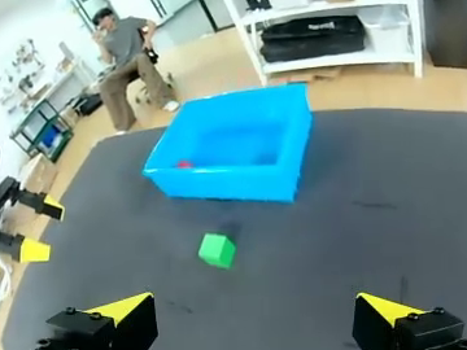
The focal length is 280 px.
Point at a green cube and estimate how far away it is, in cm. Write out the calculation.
Location: (217, 252)
Edges: (201, 244), (234, 255)
Size in the image = sqrt((234 - 201)^2 + (255 - 244)^2) = 35 px
Actual size: about 4.3 cm
Depth = focal length * actual size / size in the image = 280 * 4.3 / 35 = 34.4 cm
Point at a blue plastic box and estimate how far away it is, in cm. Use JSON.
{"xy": [234, 147], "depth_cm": 45.5}
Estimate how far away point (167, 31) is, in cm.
319.2
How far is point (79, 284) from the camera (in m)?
0.40
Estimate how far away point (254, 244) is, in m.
0.34
